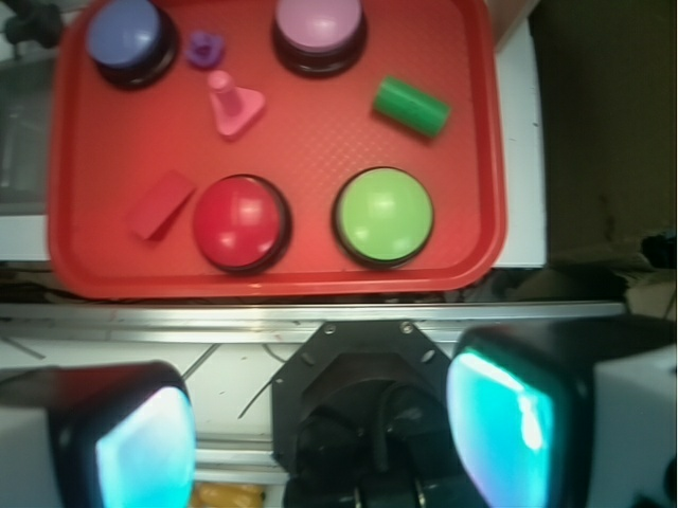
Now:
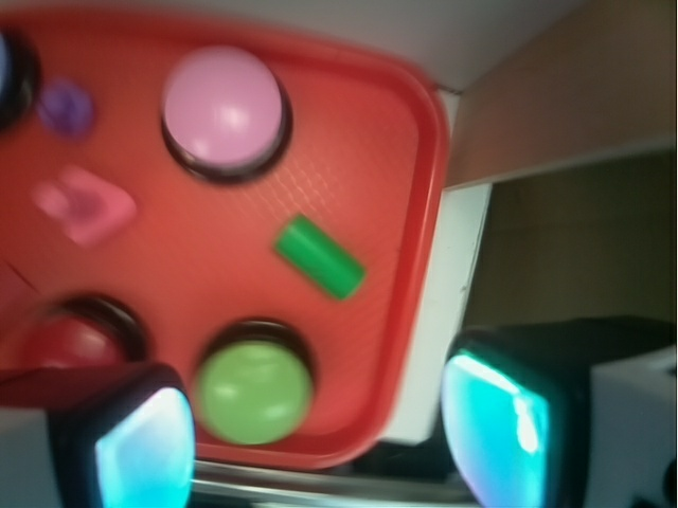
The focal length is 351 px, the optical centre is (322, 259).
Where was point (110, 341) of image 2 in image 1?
[264, 198]
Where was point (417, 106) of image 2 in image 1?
out of view
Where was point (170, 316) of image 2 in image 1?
[303, 181]
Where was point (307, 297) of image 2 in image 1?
[407, 148]
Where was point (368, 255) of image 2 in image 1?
[448, 107]
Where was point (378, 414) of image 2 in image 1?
[491, 230]
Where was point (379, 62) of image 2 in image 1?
out of view
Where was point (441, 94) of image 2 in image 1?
out of view
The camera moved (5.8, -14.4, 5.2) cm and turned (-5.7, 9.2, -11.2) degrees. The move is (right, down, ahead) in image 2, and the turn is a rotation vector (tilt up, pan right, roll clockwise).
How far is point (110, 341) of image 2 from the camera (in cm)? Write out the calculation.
Same point in image 1: (264, 198)
Lens distortion: small
Without the rotation = (264, 198) rotated by (5.7, -9.2, 11.2) degrees = (220, 142)
Shift in y = 142 - 341 = -199 px
Pixels from centre = 142 - 259 = -117 px
Depth = (focal length * move down - pixels from centre * move ahead) / shift = (351 * (-14.4) - (-117) * 5.2) / (-199) = (-5054.4 - (-608.4)) / (-199) = -4446 / (-199) = 22.3 cm
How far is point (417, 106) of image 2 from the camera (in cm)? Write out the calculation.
Same point in image 1: out of view, so can't triangulate
Estimated depth ≈ 25.1 cm
